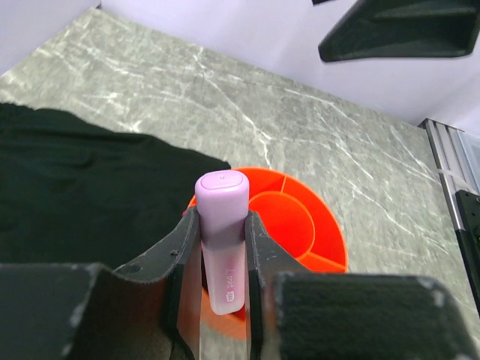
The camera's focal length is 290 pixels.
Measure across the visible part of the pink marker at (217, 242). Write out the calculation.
Actual span ≈ 1.4 cm
Edge pixels: (202, 242), (244, 242)
Span in the image = 244 − 202 = 42 px
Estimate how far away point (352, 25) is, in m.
0.166
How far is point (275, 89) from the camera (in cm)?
54.5
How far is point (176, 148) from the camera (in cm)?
36.6
